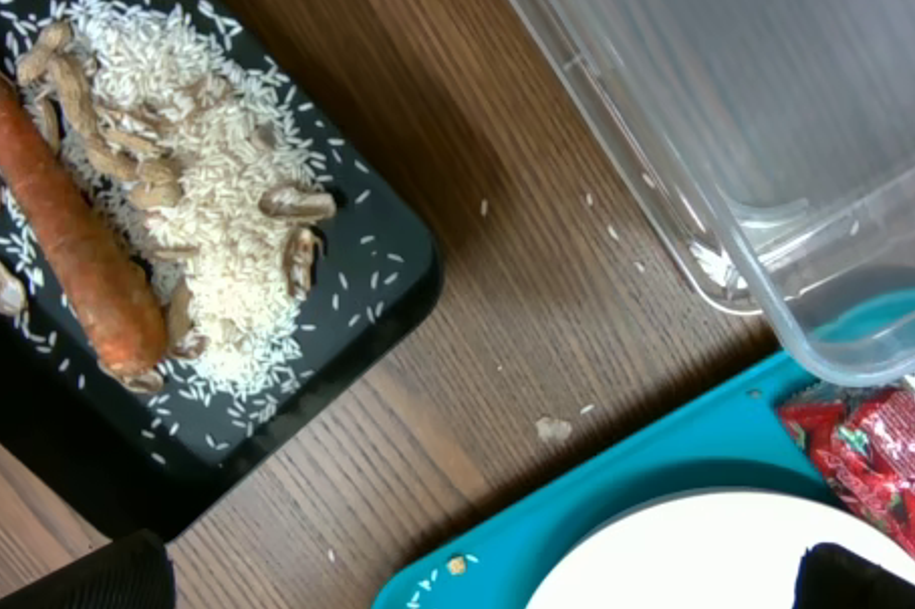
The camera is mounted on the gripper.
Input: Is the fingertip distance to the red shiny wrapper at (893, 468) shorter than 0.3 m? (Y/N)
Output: Y
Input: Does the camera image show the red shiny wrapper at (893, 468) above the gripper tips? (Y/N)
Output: Y
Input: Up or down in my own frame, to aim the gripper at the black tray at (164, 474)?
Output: down
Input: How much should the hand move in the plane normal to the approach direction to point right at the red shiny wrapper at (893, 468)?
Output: right 0.151 m and down 0.077 m
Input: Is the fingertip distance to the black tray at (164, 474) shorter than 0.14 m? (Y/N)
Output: N
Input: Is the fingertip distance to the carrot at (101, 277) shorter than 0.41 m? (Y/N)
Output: Y
